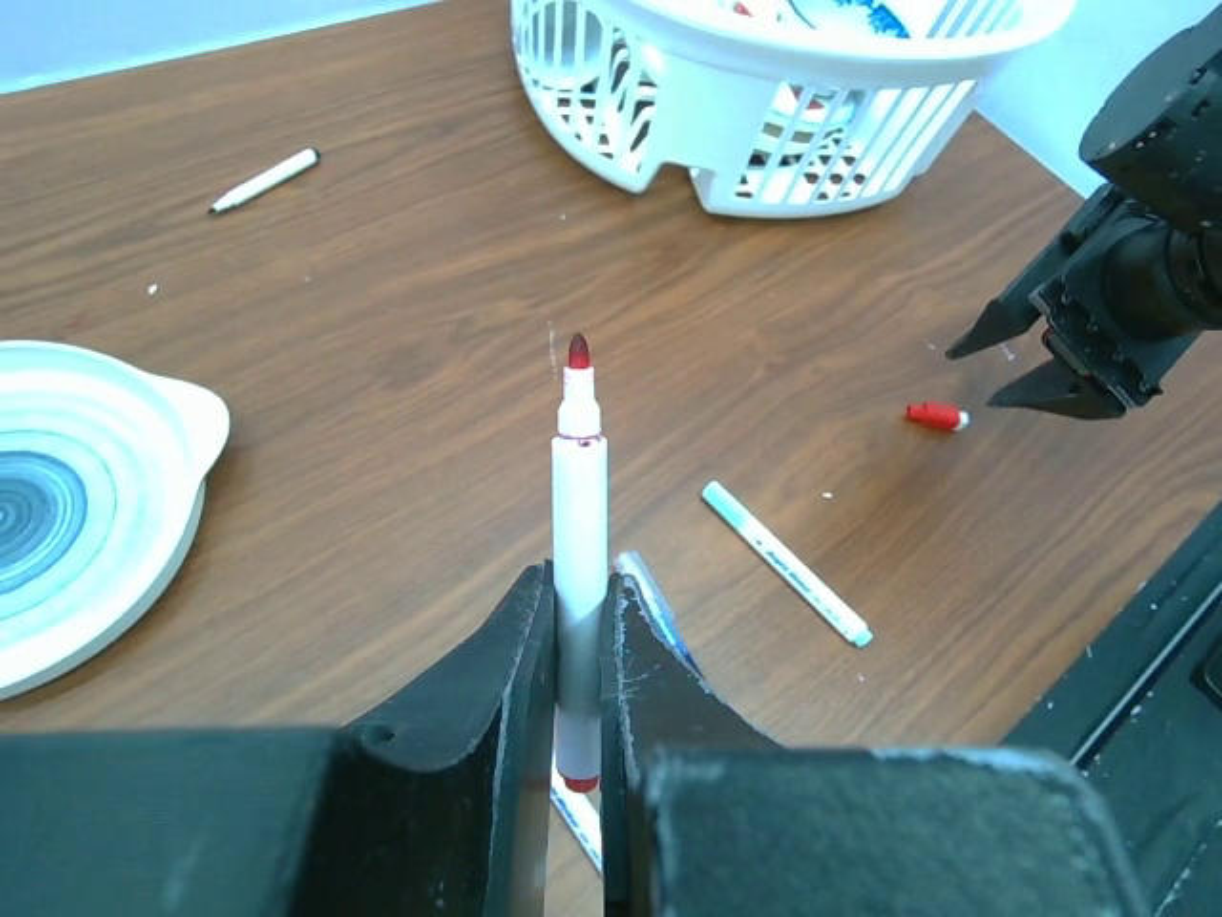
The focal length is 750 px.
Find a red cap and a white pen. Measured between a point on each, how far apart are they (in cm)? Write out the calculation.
Red cap: pixel (936, 415), depth: about 48.7 cm
White pen: pixel (718, 497), depth: about 43.1 cm
Gap across the image: about 15.9 cm
Depth gap = 48.7 - 43.1 = 5.6 cm
Distance = sqrt(gap across the image^2 + depth gap^2) = sqrt(15.9^2 + 5.6^2) = 16.9 cm
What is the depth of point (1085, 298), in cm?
36.5
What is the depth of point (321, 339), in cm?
44.7
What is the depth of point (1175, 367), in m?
0.57
